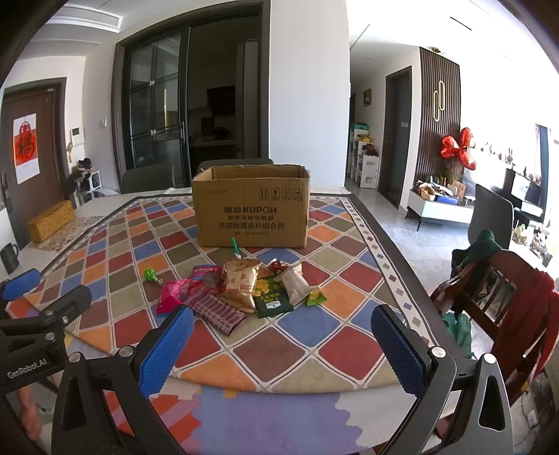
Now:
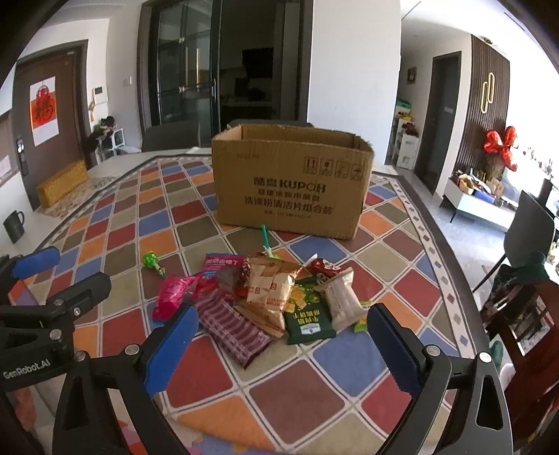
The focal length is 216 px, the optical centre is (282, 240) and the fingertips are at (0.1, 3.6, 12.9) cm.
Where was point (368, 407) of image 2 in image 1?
[324, 353]
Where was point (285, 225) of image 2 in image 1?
[250, 241]
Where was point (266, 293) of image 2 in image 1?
[239, 282]
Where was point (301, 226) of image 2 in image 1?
[263, 241]
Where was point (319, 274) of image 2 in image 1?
[278, 271]
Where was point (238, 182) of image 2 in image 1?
[213, 211]
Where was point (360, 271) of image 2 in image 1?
[310, 267]
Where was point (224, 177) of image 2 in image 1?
[202, 208]
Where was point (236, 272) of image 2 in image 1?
[217, 276]
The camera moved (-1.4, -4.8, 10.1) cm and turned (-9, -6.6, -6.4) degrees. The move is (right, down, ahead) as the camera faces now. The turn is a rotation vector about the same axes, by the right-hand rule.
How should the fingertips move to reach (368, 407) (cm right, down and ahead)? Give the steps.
Same point in image 1: (324, 353)
Lens distortion: too large to triangulate
Estimated depth ≈ 14.4 cm
Right of the camera ≈ 8.0 cm
Down from the camera ≈ 15.4 cm
Offset = (right, down, depth) - fingertips = (8.0, 15.4, 14.4) - (0.1, 3.6, 12.9) = (7.9, 11.8, 1.5) cm
Between the fingers? no
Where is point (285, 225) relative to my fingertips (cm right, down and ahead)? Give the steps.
Same point in image 1: (250, 241)
Lens distortion: small
With the camera's turn undone = (250, 241) rotated by (9, 6.6, 6.4) degrees = (277, 205)
Parallax in y = 205 - 225 = -20 px
Pixels from centre = 205 - 240 = -35 px
Depth = (focal length · move down - pixels from centre · move ahead) / parallax = (216 · (-4.8) - (-35) · 10.1) / (-20) = (-1036.8 - (-353.5)) / (-20) = -683.3 / (-20) = 34.2 cm
Right of the camera = (x - centre x) · depth / focal length = (285 - 282) · 34.2 / 216 = 0.5 cm
Down from the camera = (y - centre y) · depth / focal length = (225 - 240) · 34.2 / 216 = -2.4 cm
Offset = (right, down, depth) - fingertips = (0.5, -2.4, 34.2) - (0.1, 3.6, 12.9) = (0.4, -6.0, 21.3) cm
Between the fingers? no
